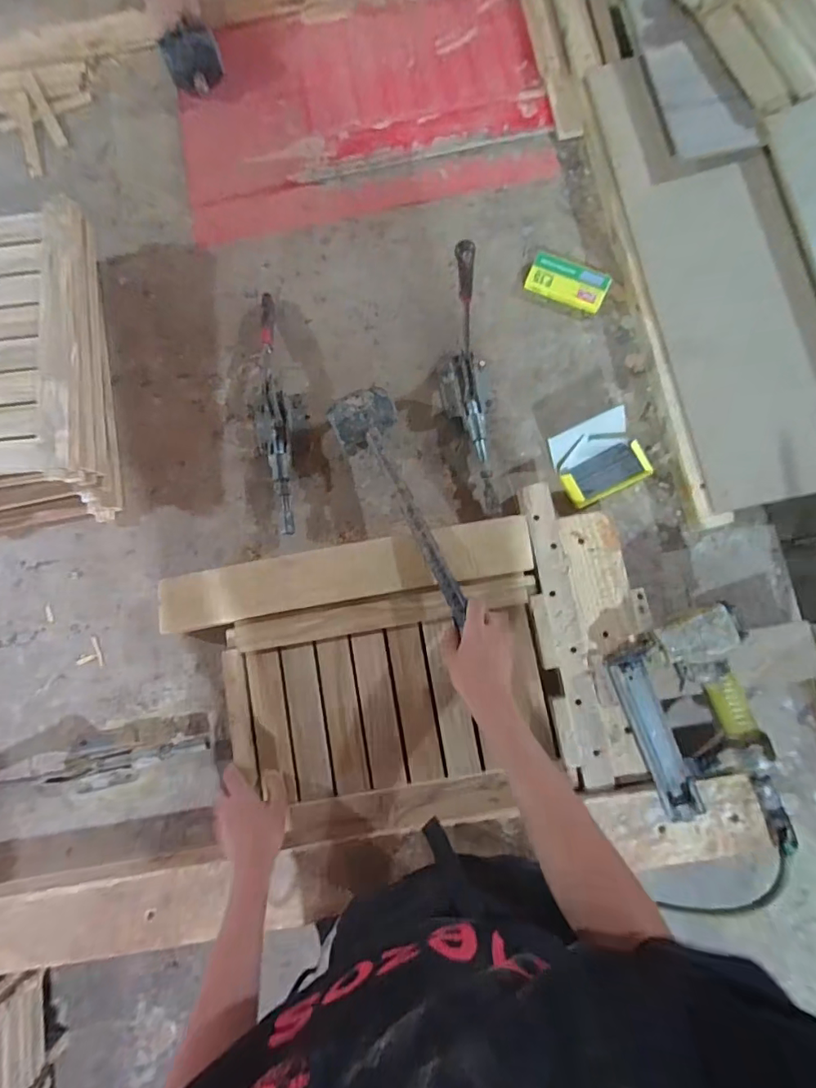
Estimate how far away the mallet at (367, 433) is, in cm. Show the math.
Endpoints: (347, 395), (463, 628)
Physical span: about 37.2 cm
Span in pixels = sqrt((463 - 347)^2 + (628 - 395)^2) = 260 px
Focal length: about 480 px
Distance = focal length * physical span / span in pixels = 480 * 37.2 / 260 = 68.7 cm
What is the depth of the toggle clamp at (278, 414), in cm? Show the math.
Endpoints: (273, 301), (280, 522)
Physical span: about 34.2 cm
Span in pixels = sqrt((280 - 273)^2 + (522 - 301)^2) = 221 px
Distance = focal length * physical span / span in pixels = 480 * 34.2 / 221 = 74.3 cm
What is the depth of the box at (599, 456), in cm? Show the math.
Endpoints: (559, 482), (640, 443)
Physical span: about 13.2 cm
Span in pixels = sqrt((640 - 559)^2 + (482 - 443)^2) = 90 px
Distance = focal length * physical span / span in pixels = 480 * 13.2 / 90 = 70.4 cm
